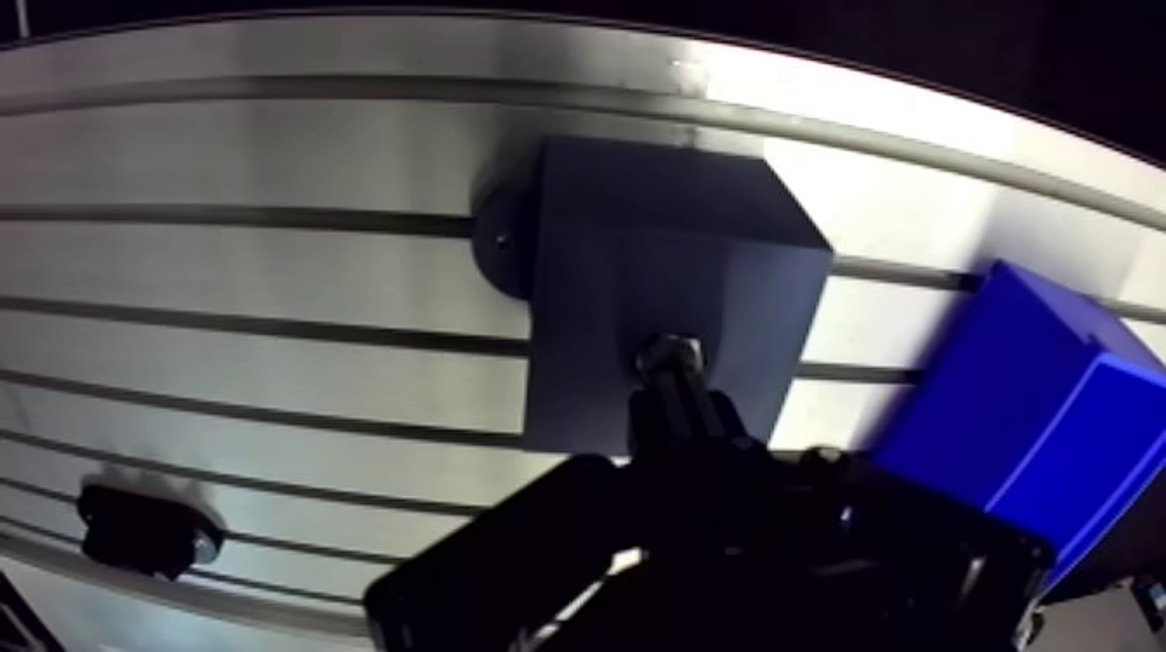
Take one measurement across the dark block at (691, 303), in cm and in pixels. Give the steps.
Physical size ≈ 7.2 cm
Edge pixels: (533, 293), (812, 311)
Apparent size = √((812 - 533)² + (311 - 293)²) = 280 px
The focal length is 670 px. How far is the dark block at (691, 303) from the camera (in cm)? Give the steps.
Depth = focal length · physical size / apparent size = 670 · 7.2 / 280 = 17.2 cm
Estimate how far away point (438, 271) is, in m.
0.241
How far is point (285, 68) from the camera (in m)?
0.196
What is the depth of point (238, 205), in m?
0.230
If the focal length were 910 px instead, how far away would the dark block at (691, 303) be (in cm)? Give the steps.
Depth = focal length · physical size / apparent size = 910 · 7.2 / 280 = 23.4 cm
